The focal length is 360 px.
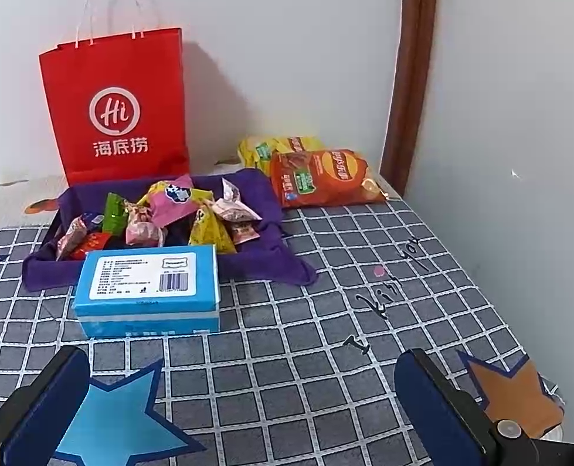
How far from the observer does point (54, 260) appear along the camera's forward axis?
0.409 metres

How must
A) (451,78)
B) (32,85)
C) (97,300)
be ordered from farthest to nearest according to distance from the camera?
1. (451,78)
2. (32,85)
3. (97,300)

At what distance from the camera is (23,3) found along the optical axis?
419mm

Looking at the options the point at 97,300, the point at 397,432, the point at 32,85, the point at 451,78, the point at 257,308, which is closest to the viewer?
the point at 397,432

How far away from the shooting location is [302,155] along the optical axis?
0.597 meters

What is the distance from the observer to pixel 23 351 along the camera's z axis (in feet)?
1.031

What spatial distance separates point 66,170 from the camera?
1.776ft

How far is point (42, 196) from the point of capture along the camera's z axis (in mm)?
569

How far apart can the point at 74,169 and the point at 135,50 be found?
23.6 centimetres

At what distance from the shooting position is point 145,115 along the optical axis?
1.710ft

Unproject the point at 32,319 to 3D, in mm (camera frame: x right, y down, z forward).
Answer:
(-308, 105, 353)

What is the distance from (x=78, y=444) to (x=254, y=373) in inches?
7.43

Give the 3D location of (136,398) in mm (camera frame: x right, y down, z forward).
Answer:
(-142, 160, 301)

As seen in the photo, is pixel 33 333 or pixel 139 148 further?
pixel 139 148

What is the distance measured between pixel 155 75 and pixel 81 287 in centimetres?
33.8

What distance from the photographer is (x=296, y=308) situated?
0.420 meters

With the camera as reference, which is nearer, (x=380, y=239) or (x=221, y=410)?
(x=221, y=410)

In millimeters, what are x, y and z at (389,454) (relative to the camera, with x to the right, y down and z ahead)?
(100, 200, 278)

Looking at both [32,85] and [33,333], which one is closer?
[33,333]

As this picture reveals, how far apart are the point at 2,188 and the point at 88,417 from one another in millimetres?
584

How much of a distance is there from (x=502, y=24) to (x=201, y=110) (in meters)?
0.587

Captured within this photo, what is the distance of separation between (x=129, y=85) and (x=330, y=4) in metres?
0.414

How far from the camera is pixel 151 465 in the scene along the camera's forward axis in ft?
0.810
